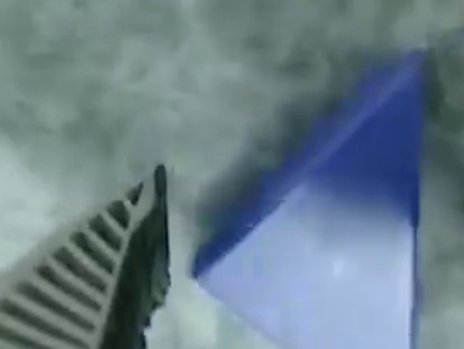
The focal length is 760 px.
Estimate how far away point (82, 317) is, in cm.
9.5
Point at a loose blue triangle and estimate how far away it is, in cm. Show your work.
Location: (337, 261)
Endpoints: (209, 238), (418, 245)
Size in pixels = sqrt((418 - 209)**2 + (245 - 238)**2) = 209 px
Actual size ~ 3.5 cm
Depth = focal length * actual size / size in pixels = 760 * 3.5 / 209 = 12.7 cm
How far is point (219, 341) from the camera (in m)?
0.141
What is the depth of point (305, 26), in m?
0.118
